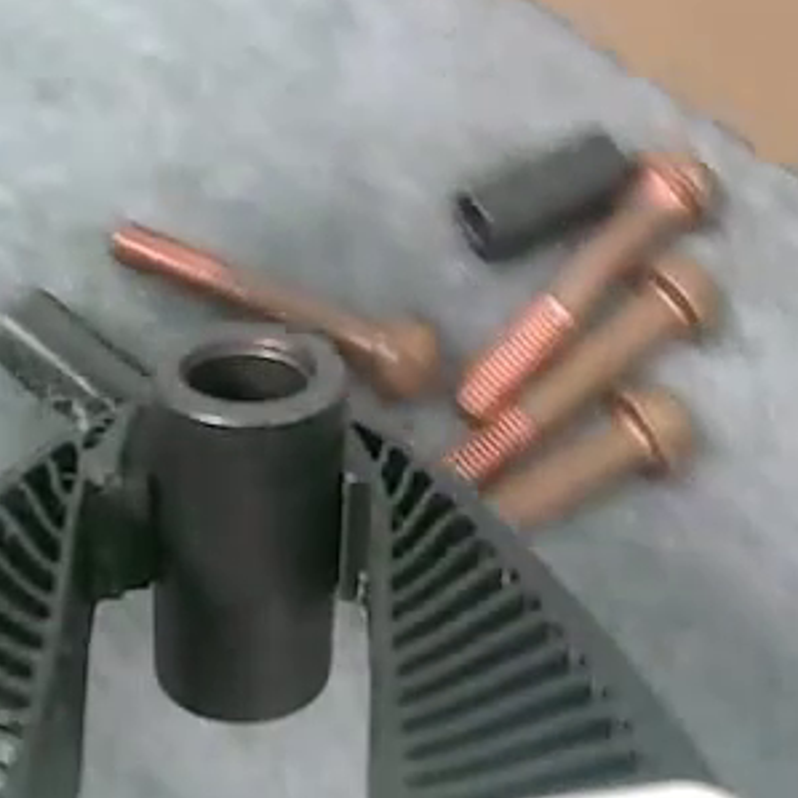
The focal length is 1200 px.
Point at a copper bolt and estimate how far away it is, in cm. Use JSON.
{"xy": [396, 353], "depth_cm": 23.5}
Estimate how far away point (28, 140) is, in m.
0.278
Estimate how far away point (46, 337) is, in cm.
23.7
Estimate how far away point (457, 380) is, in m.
0.249
